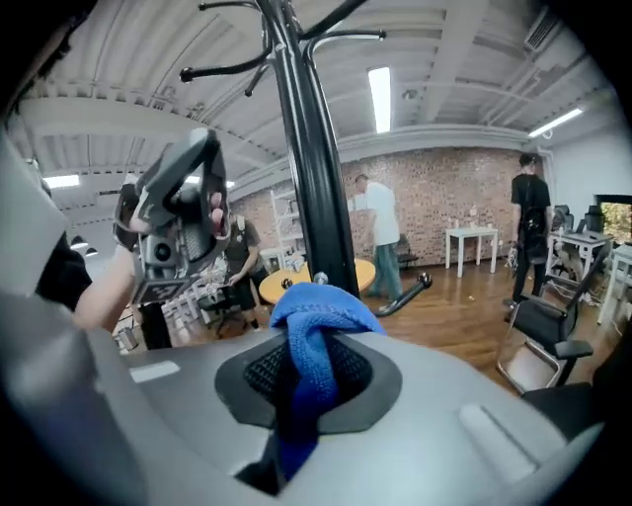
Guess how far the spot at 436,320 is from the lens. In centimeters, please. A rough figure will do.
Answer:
131 centimeters.
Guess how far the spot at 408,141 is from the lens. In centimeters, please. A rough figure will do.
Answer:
229 centimeters.
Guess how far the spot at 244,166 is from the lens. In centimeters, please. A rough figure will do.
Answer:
327 centimeters.
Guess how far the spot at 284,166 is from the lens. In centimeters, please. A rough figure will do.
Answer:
320 centimeters.
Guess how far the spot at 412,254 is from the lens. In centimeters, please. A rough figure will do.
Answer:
283 centimeters.
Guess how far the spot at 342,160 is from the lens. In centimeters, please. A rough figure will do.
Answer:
286 centimeters.
